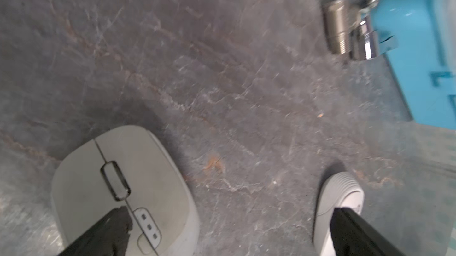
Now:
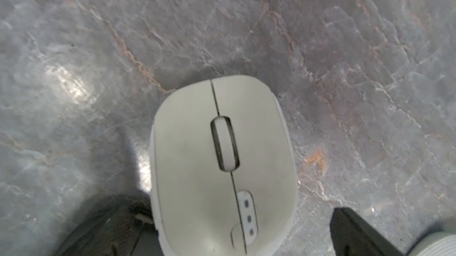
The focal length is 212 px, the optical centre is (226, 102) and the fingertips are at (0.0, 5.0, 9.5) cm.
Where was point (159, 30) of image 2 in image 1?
[40, 117]
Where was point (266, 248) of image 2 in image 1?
[174, 244]
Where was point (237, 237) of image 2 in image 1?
[144, 245]
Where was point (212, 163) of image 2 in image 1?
[107, 198]
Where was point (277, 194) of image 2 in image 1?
[170, 200]
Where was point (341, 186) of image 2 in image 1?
[242, 175]
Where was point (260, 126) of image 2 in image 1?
[141, 157]
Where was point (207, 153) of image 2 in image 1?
[101, 192]
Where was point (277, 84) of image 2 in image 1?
[158, 121]
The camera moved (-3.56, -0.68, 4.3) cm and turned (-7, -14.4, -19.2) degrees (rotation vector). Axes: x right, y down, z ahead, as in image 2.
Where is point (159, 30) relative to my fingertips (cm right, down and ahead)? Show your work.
Match in image 1: (40, 117)
Lens distortion: small
Corrected for the turn = (40, 117) rotated by (7, 14.4, 19.2) degrees = (124, 46)
Disparity in x = 124 - 159 = -35 px
Pixels from centre = 124 - 226 = -102 px
Depth = (focal length * move right - pixels from centre * move ahead) / disparity = (212 * (-3.56) - (-102) * 4.3) / (-35) = (-754.72 - (-438.6)) / (-35) = -316.12 / (-35) = 9.0 cm
Right of the camera ≈ -2.9 cm
Down from the camera ≈ -2.9 cm
From the fingertips = (right, down, depth) - fingertips = (-2.9, -2.9, 9.0) - (0.0, 5.0, 9.5) = (-2.9, -7.9, -0.5) cm
If I closed now, would that point be between the fingertips? no
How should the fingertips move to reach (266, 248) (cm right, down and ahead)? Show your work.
Match in image 1: (174, 244)
Lens distortion: small
Corrected for the turn = (174, 244) rotated by (7, 14.4, 19.2) degrees = (194, 190)
Disparity in x = 194 - 266 = -72 px
Pixels from centre = 194 - 226 = -32 px
Depth = (focal length * move right - pixels from centre * move ahead) / disparity = (212 * (-3.56) - (-32) * 4.3) / (-72) = (-754.72 - (-137.6)) / (-72) = -617.12 / (-72) = 8.6 cm
Right of the camera ≈ 1.6 cm
Down from the camera ≈ 5.5 cm
From the fingertips = (right, down, depth) - fingertips = (1.6, 5.5, 8.6) - (0.0, 5.0, 9.5) = (1.6, 0.5, -0.9) cm
If I closed now, would that point be between the fingertips? yes
